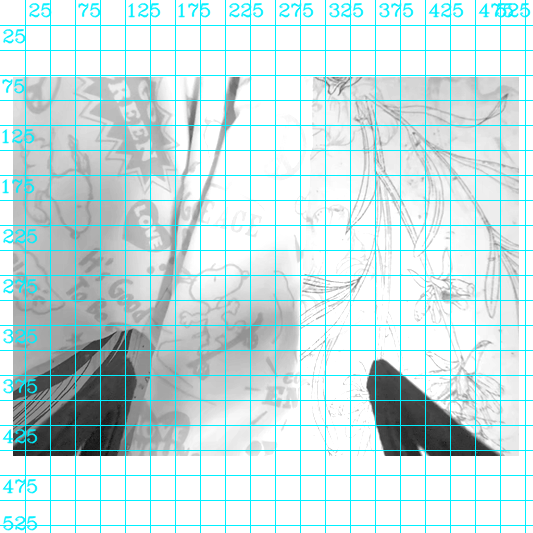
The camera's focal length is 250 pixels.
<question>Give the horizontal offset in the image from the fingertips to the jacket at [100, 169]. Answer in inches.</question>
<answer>3.4 to the left</answer>
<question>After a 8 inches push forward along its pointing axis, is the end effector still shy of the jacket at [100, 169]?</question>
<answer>no</answer>
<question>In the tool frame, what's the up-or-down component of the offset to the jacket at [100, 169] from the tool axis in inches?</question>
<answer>2.1 up</answer>
